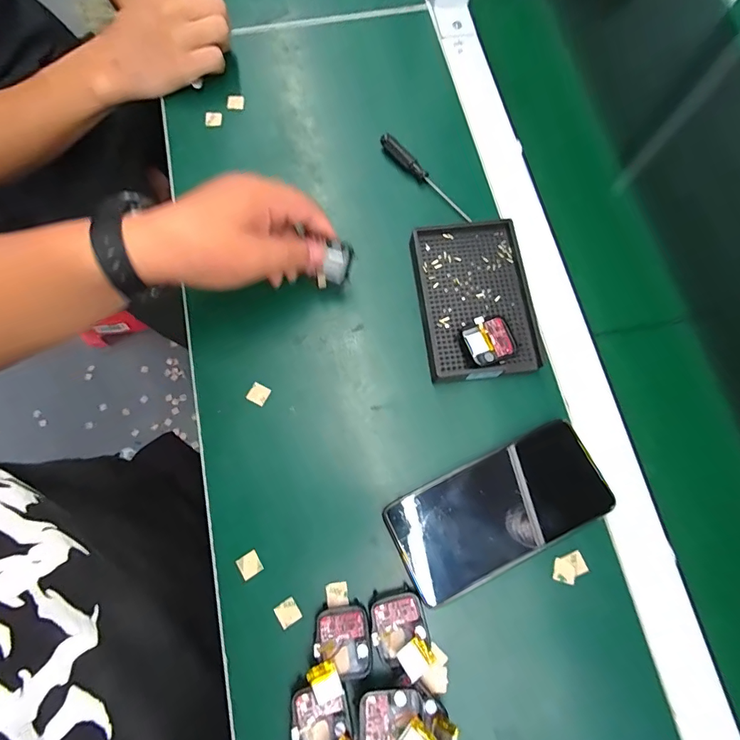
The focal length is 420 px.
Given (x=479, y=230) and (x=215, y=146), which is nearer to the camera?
(x=479, y=230)

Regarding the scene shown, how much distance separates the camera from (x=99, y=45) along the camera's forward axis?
0.400m

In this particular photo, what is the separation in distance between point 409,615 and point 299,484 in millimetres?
123

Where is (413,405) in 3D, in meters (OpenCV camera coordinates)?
(0.035, 0.029, 0.349)

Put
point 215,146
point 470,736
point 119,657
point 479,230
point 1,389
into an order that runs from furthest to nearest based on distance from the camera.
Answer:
point 1,389 → point 215,146 → point 479,230 → point 470,736 → point 119,657

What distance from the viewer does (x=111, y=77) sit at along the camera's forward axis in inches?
16.20

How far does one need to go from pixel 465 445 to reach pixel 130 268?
272mm

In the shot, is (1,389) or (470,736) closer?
(470,736)

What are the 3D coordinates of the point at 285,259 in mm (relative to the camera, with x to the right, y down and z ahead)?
(-63, -82, 316)

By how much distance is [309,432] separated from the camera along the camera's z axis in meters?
0.347

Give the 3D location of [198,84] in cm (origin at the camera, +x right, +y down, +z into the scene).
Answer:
(-17.3, -28.7, 42.6)

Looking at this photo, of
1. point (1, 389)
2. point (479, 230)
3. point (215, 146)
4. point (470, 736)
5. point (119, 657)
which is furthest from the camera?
point (1, 389)

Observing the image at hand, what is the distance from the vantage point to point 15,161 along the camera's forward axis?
46.1 cm

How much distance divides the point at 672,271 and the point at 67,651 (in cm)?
97.3

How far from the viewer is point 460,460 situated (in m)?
0.332

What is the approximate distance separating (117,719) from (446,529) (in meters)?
0.225

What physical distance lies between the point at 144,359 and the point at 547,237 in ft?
3.323

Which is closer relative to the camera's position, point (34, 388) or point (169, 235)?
point (169, 235)

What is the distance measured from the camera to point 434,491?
0.323 metres

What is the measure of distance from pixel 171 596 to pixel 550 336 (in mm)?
466

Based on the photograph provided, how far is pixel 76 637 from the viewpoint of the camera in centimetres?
21.7

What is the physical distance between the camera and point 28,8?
1.816 feet

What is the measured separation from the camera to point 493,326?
345mm
